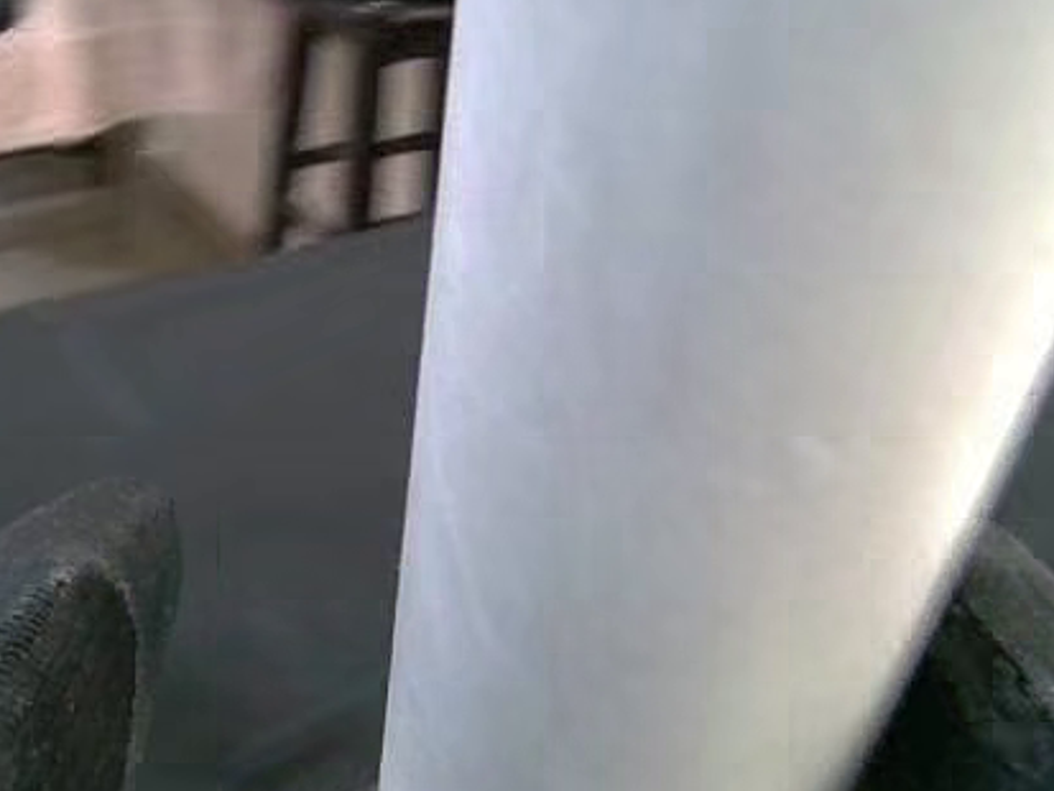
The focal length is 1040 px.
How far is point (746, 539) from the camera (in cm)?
5.7
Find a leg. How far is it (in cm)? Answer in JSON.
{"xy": [713, 371], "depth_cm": 5.3}
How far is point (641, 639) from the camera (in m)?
0.061
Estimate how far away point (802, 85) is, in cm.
4.8
